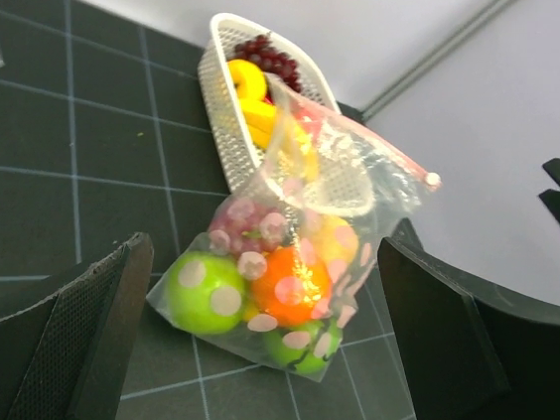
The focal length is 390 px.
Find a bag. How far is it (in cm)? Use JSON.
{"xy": [265, 285], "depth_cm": 34.1}
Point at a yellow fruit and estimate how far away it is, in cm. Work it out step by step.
Location: (247, 76)
Endpoints: (242, 60), (255, 99)
Size in the image = sqrt((255 - 242)^2 + (99 - 60)^2) = 41 px
Actual size: about 6.2 cm
Distance = focal length * actual size / size in the image = 390 * 6.2 / 41 = 59.0 cm
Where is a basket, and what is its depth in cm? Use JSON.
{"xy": [343, 195], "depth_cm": 41.8}
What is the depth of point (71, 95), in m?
0.447
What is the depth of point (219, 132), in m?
0.534
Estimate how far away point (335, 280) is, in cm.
36.3
